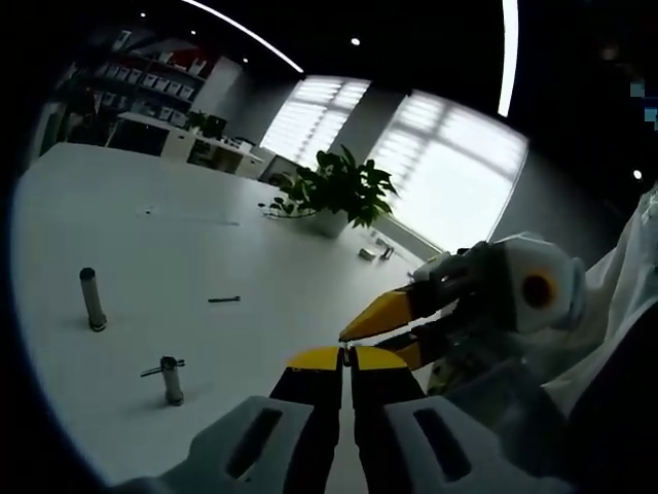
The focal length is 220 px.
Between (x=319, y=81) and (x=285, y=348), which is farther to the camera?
(x=319, y=81)

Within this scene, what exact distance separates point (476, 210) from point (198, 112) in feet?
12.41

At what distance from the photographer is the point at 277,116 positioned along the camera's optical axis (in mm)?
3553

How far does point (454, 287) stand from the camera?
136mm

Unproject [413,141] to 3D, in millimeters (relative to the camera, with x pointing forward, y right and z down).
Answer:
(2359, 872, -1366)

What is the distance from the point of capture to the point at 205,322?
218 millimetres

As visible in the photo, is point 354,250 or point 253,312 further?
point 354,250

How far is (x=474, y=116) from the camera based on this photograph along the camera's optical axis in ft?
6.38

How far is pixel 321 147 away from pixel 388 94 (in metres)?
1.30

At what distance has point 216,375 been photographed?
0.17 metres

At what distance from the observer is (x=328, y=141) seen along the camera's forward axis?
9.775 ft

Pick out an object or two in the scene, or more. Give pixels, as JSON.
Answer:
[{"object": "bare pin", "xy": [92, 300]}]

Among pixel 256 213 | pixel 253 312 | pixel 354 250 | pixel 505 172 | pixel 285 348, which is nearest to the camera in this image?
pixel 285 348

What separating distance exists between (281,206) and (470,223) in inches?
84.48

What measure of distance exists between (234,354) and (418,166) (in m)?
2.63

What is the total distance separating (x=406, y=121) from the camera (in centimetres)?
238.4

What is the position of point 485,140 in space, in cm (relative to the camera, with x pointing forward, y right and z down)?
(192.7, 168.4, -131.7)

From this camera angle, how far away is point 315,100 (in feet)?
10.32
